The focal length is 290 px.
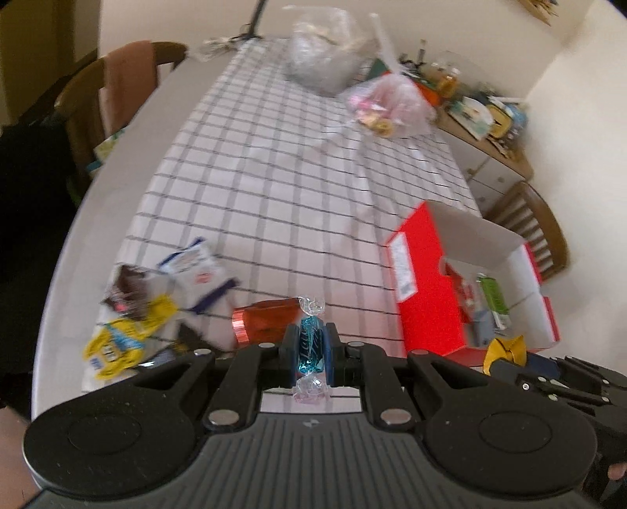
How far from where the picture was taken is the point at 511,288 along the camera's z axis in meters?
0.476

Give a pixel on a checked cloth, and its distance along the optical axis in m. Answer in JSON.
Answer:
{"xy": [274, 165], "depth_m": 0.465}

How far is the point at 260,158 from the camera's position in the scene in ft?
1.517

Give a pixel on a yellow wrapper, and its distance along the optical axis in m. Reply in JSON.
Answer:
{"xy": [121, 340], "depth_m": 0.244}

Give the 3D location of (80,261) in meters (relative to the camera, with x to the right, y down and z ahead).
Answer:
(-0.277, 0.000, 0.273)

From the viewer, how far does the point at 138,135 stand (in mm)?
404

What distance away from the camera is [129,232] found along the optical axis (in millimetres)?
317

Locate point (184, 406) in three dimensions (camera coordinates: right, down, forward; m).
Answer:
(-0.032, 0.037, 0.063)

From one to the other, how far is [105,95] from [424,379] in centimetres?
87.3

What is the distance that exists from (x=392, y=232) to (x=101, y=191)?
46.1cm

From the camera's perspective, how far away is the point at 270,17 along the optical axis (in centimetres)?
74.5

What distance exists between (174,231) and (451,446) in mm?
366

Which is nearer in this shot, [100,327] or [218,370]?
[218,370]

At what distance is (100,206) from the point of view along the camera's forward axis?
318 mm

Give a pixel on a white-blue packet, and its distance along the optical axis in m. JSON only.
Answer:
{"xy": [194, 266], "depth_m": 0.311}

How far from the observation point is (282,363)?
0.312 feet

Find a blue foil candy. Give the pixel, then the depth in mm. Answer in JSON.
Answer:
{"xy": [310, 345], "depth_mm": 125}

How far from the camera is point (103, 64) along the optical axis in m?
0.456

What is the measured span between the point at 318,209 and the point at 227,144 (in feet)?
0.636

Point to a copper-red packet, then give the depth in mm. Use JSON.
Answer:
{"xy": [262, 322], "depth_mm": 270}

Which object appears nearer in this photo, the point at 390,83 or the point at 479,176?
the point at 390,83
